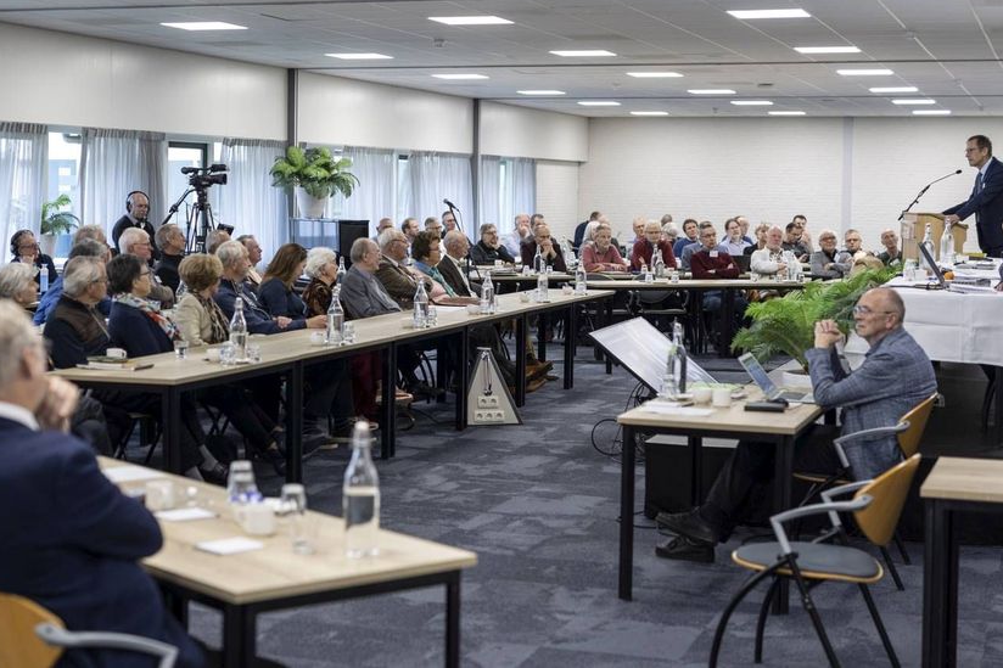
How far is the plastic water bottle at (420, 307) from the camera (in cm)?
922.7
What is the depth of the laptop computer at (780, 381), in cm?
627.3
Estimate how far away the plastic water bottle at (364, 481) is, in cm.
334.2
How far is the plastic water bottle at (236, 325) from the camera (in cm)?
704.3
